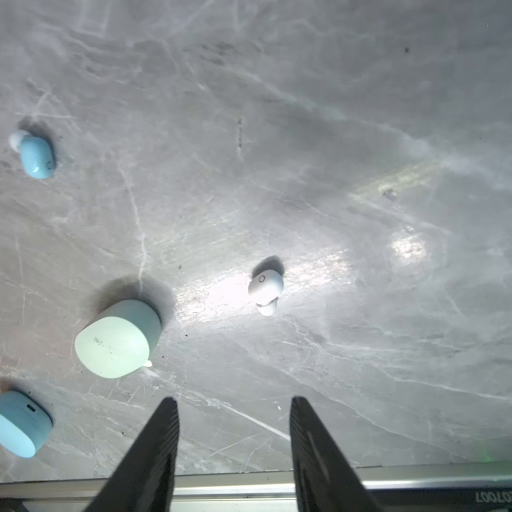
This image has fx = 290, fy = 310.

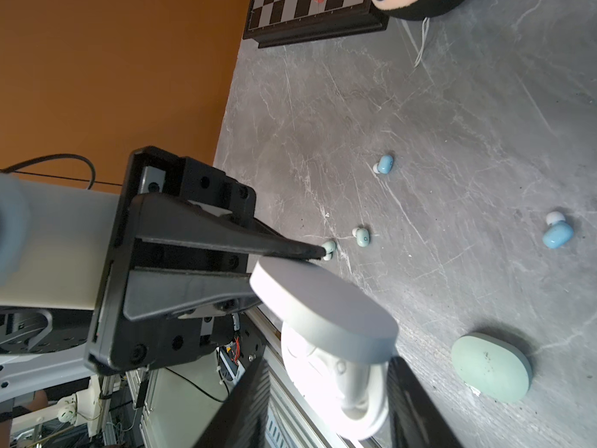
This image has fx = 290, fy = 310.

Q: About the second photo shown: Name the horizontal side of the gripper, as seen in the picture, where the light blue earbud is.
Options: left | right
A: right
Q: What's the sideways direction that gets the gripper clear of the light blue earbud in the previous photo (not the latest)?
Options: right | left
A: right
